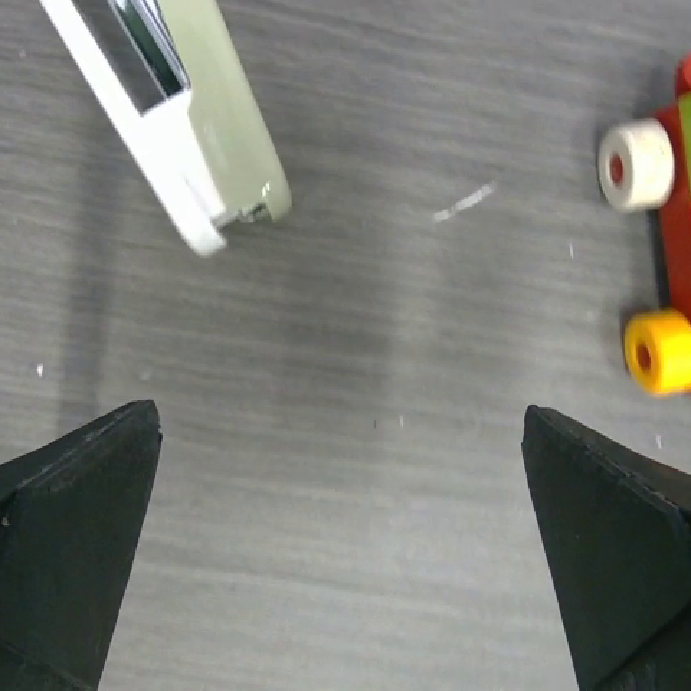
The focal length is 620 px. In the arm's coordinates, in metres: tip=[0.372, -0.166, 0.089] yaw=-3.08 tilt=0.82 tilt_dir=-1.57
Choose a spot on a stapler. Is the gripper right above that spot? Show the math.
Stapler: pixel (209, 130)
Spot straight below the gripper: (327, 388)
Gap right in the image ≈ -0.036 m
Gap up in the image ≈ 0.081 m
Image right, in the arm's axes = (cos(yaw), sin(yaw)) = (cos(-3.08), sin(-3.08)) = (-0.998, -0.062)
Image up, in the arm's axes = (-sin(yaw), cos(yaw)) = (0.062, -0.998)
Move = gap right · image right + gap up · image up = -0.036 · (-0.998, -0.062) + 0.081 · (0.062, -0.998) = (0.041, -0.079) m
New position = tip + move = (0.372, -0.166) + (0.041, -0.079) = (0.413, -0.245) m
Length of the move = √(0.041² + (-0.079)²) = 0.089 m
Lined up (within 0.02 m)? 0.089 ≥ 0.02, so no
